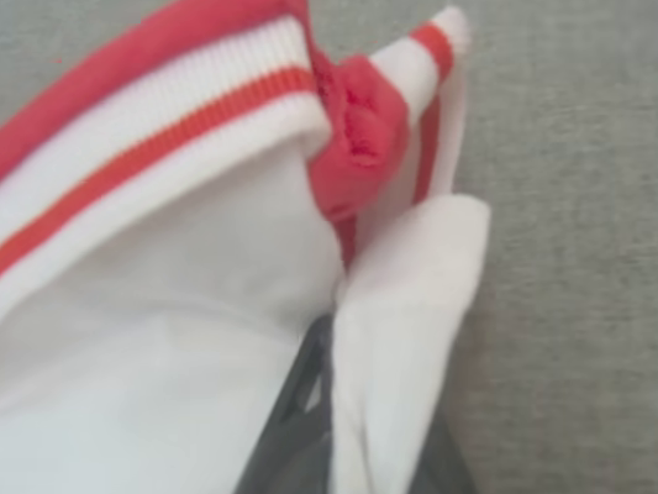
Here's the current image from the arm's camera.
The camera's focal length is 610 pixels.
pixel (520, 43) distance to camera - 0.134 meters
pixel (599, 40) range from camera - 0.130 meters
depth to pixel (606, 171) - 0.109 meters
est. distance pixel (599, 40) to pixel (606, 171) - 0.038 meters
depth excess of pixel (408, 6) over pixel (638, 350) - 0.060 meters
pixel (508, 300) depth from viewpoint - 0.100 meters
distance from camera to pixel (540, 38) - 0.134 meters
